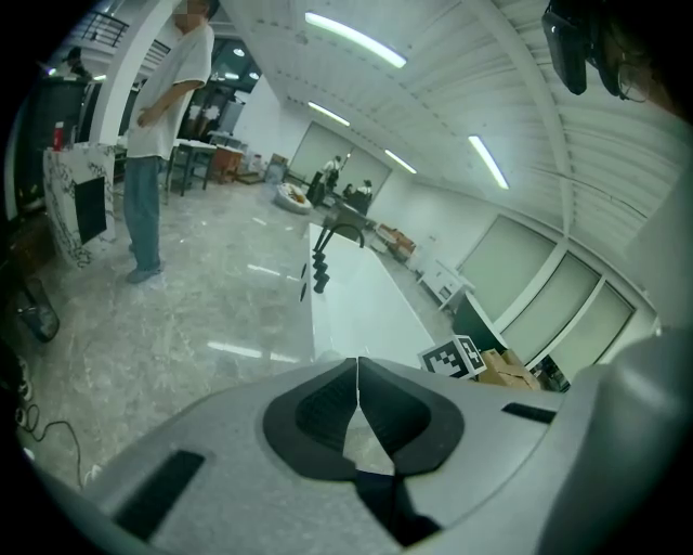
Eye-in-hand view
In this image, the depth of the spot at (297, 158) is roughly 4.88 meters.
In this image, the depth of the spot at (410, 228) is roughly 5.24 meters.
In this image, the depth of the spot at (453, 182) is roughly 3.82 meters.
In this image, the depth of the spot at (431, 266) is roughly 3.70 meters.
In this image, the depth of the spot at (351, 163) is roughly 5.31 meters.
